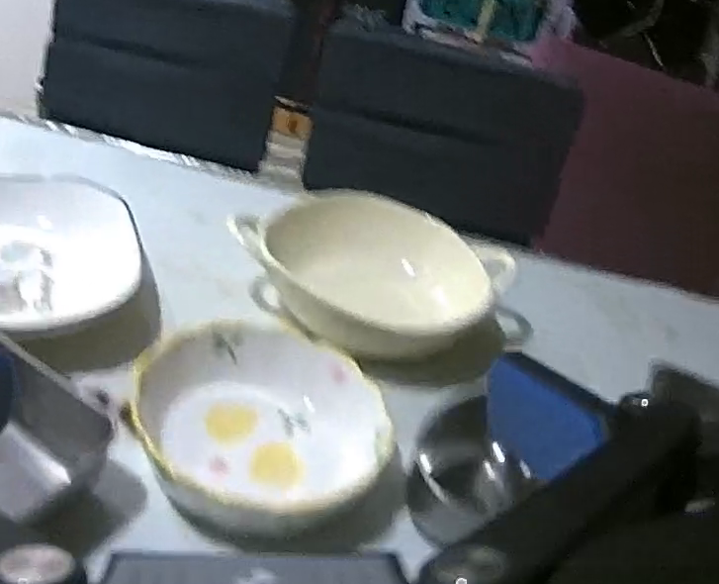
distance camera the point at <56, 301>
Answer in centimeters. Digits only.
49.7
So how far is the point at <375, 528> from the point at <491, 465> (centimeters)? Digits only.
9.5
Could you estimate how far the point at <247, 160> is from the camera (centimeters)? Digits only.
107.7
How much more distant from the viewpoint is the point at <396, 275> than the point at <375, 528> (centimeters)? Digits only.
22.2
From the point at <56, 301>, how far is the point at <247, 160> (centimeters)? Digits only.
61.8
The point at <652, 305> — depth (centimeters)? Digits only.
71.3
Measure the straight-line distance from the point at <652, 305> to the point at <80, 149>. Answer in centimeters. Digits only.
60.5
